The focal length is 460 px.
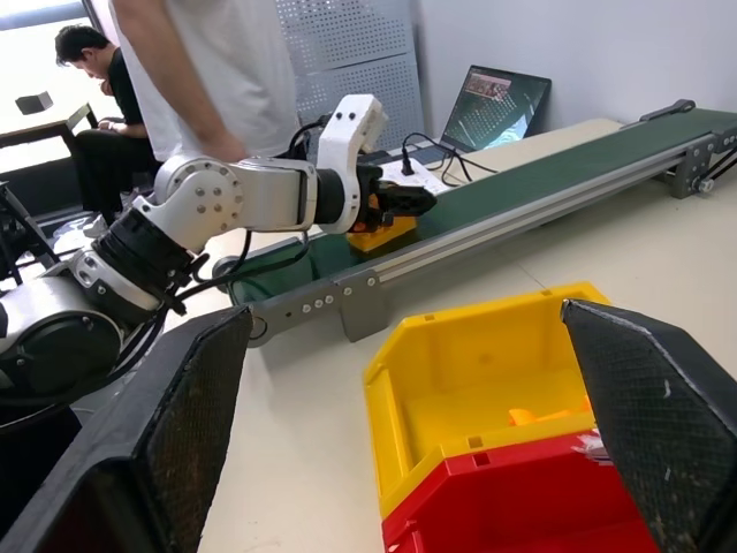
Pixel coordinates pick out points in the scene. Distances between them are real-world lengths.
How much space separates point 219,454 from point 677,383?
0.073m

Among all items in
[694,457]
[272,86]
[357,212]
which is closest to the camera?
[694,457]

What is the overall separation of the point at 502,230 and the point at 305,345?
0.798 ft

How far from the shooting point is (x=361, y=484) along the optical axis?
32.6 centimetres

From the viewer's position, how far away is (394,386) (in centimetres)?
35.3

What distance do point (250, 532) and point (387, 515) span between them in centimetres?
12.3

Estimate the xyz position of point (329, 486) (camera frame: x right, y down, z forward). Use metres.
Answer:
(-0.023, 0.153, 0.329)

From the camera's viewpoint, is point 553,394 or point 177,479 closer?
point 177,479

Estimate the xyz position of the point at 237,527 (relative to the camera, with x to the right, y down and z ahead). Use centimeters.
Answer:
(-8.6, 17.5, 31.6)

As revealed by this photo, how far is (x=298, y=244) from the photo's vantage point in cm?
48.2

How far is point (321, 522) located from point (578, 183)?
434 millimetres

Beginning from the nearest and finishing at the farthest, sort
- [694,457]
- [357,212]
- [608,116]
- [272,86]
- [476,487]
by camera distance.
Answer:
[694,457] → [476,487] → [357,212] → [608,116] → [272,86]

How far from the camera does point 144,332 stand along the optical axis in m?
0.368

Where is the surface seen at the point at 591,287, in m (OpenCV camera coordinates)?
(0.179, 0.009, 0.353)

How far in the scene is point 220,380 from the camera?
80 millimetres

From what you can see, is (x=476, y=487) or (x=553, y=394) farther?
(x=553, y=394)

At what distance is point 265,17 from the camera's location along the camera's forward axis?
109.5 centimetres

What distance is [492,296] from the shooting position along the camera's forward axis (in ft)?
1.516

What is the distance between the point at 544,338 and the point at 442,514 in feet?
0.612

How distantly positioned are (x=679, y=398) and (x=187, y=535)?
74mm

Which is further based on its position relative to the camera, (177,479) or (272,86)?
(272,86)

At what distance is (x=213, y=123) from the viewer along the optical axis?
111.1cm

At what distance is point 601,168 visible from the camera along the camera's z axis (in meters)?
0.532
